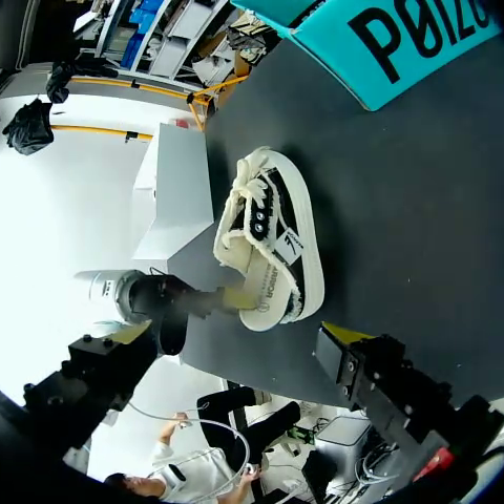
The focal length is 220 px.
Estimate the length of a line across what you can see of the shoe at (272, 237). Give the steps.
True size ≈ 13.8 cm
Edge pixels: (213, 247), (314, 230)
Apparent size = √((314 - 213)² + (247 - 230)²) = 102 px
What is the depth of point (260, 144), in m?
0.378
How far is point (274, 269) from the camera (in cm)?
28.4
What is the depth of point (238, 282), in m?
0.431
